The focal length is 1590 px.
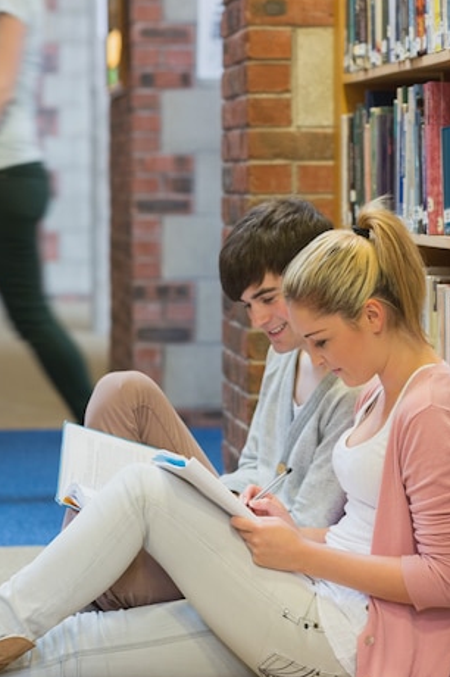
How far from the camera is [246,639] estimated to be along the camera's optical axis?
245cm

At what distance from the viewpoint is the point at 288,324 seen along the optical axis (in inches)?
105

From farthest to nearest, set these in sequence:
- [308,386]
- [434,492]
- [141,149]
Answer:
[141,149] > [308,386] > [434,492]

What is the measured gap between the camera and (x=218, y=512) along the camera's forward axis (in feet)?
8.05

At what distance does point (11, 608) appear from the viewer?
2.44 metres

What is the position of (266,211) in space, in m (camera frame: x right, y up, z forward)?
(0.07, 0.22, 2.72)

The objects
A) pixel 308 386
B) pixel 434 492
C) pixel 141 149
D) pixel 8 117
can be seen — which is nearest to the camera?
pixel 434 492

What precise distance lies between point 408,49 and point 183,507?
1.09 m

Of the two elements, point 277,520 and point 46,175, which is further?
point 46,175

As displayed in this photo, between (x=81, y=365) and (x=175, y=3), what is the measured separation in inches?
68.0

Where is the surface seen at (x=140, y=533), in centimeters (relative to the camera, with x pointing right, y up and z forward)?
(-13, -30, 245)

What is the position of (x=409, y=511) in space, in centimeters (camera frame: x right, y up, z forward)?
(28, -26, 237)

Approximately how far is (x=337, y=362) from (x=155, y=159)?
3.30 m

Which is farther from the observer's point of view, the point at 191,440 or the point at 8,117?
the point at 8,117

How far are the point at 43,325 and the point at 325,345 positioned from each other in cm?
208

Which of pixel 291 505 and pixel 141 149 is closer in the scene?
pixel 291 505

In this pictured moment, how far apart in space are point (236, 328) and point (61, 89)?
794 centimetres

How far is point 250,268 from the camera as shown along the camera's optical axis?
267cm

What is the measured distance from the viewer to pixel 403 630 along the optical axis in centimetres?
239

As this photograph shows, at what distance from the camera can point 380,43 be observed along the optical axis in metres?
3.26

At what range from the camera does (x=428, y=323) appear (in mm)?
2911

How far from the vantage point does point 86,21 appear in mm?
11411

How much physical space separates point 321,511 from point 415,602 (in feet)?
1.09
